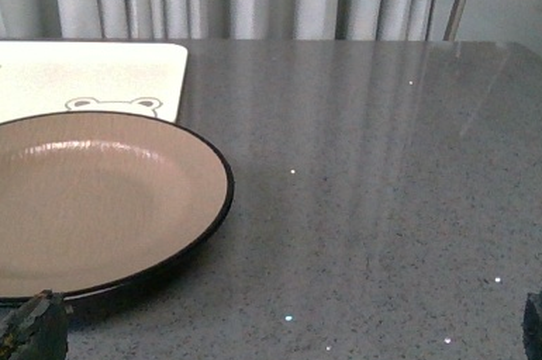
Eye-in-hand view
The distance from the fingertips to the plate located at (75, 204) is 0.33 metres.
